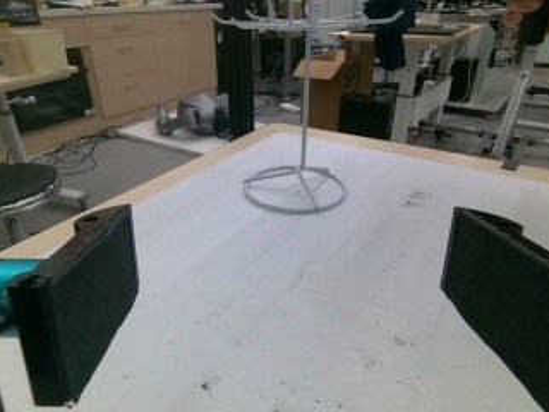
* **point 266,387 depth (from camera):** 24.9 centimetres
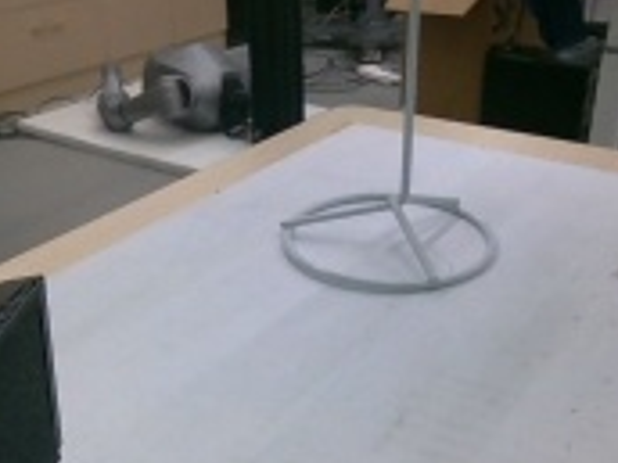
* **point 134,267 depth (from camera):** 48.3 centimetres
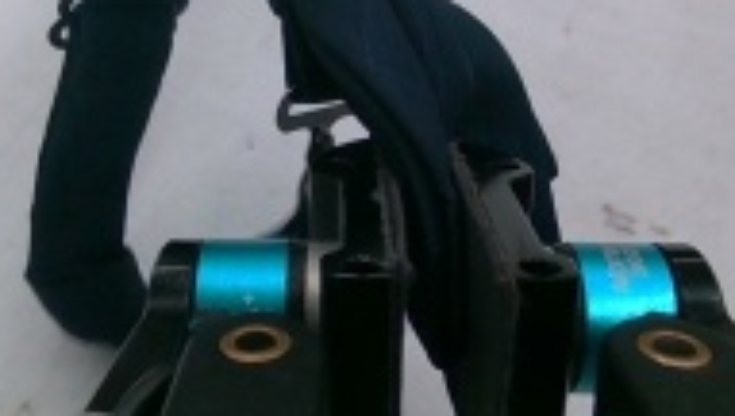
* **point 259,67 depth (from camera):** 21.2 centimetres
